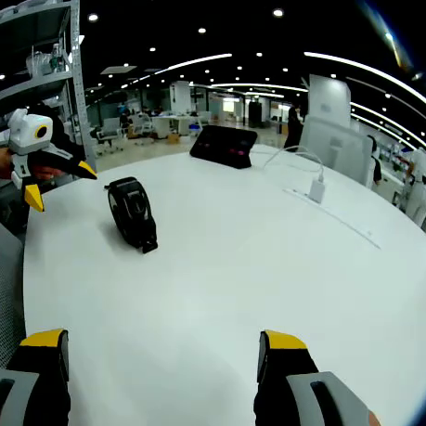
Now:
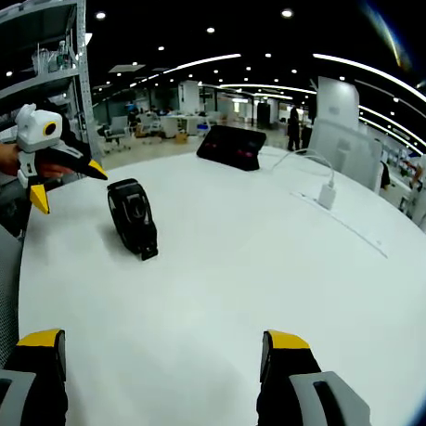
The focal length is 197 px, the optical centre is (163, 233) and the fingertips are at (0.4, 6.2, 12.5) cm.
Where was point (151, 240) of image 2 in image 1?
[151, 234]
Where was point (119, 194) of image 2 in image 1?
[120, 191]
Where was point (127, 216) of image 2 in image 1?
[128, 212]
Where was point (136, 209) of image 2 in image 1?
[137, 205]
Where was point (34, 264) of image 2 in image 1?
[36, 262]
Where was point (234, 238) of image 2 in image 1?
[230, 232]
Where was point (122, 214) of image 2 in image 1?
[123, 210]
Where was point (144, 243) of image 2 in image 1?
[144, 237]
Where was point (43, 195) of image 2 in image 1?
[37, 195]
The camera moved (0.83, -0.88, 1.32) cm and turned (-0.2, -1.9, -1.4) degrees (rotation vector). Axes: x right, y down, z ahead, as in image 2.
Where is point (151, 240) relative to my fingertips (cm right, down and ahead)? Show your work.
Same point in image 1: (151, 234)
Lens distortion: small
Without the rotation = (151, 234) rotated by (0.2, 1.9, 1.4) degrees = (158, 233)
Shift in x = 158 − 151 = 7 px, too small to triangulate
Depth by eye ≈ 26.2 cm
Right of the camera = (x − centre x) × depth / focal length = (151 − 163) × 26.2 / 197 = -1.6 cm
Down from the camera = (y − centre y) × depth / focal length = (240 − 233) × 26.2 / 197 = 0.9 cm
From the fingertips = (right, down, depth) − fingertips = (-1.6, 0.9, 26.2) − (0.4, 6.2, 12.5) = (-2.0, -5.3, 13.7) cm
Is that point where the fingertips would close? no
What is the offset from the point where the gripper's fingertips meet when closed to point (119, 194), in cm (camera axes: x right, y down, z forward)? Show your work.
Same point in image 1: (120, 191)
Lens distortion: small
Without the rotation = (120, 191) rotated by (0.2, 1.9, 1.4) degrees = (128, 190)
Shift in x = 128 − 119 = 9 px, too small to triangulate
Depth by eye ≈ 23.7 cm
Right of the camera ≈ -5.5 cm
Down from the camera ≈ -4.9 cm
From the fingertips = (right, down, depth) − fingertips = (-5.5, -4.9, 23.7) − (0.4, 6.2, 12.5) = (-5.9, -11.1, 11.2) cm
Is that point where the fingertips would close? no
